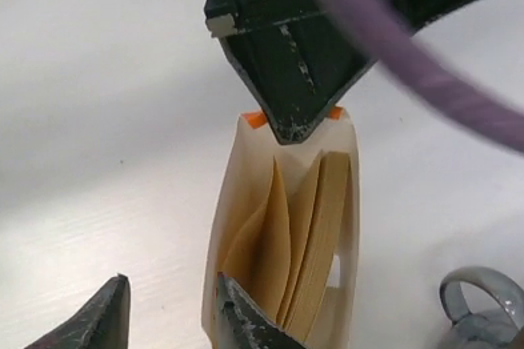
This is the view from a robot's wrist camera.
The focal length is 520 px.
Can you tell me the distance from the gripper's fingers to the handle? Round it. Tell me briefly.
Close to 21cm.
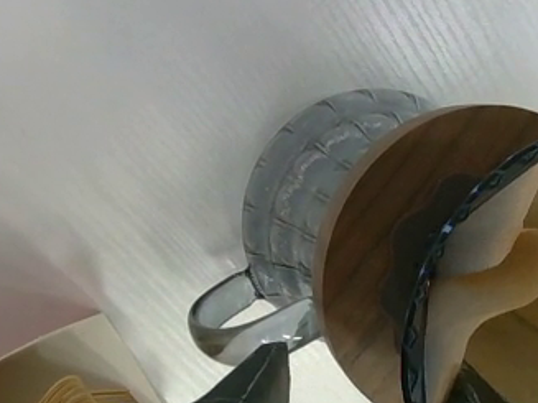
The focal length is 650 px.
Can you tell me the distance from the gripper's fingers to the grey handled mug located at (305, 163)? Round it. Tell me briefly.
Close to 12cm.
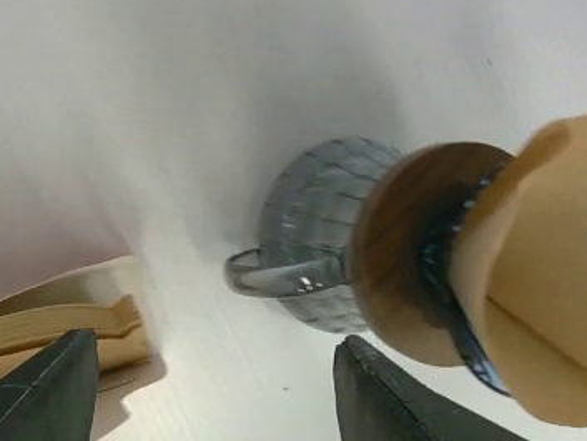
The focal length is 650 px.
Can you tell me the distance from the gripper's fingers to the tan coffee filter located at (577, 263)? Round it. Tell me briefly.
Close to 16cm.
